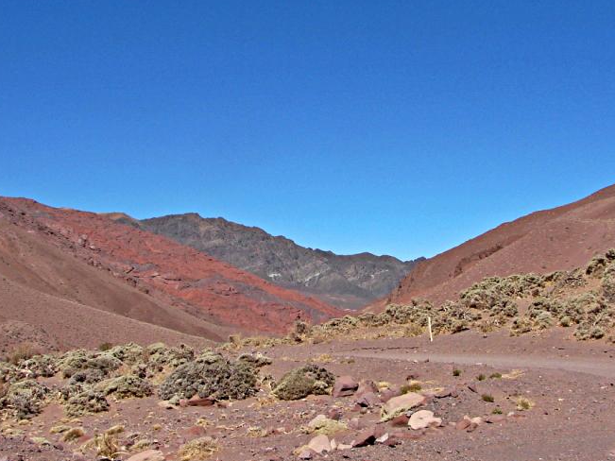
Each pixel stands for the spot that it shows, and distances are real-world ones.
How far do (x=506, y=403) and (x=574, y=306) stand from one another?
42.0 ft

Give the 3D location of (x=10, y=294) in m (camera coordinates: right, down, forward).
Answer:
(-17.67, 3.81, 38.76)

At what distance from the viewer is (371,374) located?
50.5ft

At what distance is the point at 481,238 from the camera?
7701 centimetres

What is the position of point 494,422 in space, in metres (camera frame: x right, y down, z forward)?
(2.95, 3.03, 10.28)

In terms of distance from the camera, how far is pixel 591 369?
573 inches

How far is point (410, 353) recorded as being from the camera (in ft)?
65.4

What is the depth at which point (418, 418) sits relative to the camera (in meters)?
10.4

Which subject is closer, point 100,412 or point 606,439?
point 606,439

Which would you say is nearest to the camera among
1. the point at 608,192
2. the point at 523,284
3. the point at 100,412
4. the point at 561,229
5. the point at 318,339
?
the point at 100,412

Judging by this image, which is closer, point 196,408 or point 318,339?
point 196,408

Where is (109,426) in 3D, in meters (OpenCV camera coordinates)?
(-3.73, 3.69, 12.23)

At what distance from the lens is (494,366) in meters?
15.7

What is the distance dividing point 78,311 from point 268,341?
19.3 m

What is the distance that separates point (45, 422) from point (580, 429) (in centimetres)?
1008

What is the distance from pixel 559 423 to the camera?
10.0 m

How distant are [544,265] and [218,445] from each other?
30.9 meters

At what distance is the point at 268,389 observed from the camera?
14699mm

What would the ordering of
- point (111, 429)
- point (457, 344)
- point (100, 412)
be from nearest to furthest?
point (111, 429) < point (100, 412) < point (457, 344)

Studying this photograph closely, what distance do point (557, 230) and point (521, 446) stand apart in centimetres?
3460

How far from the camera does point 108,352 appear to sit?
68.0 feet

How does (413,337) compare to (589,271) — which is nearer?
(413,337)

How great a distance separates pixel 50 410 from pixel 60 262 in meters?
47.3
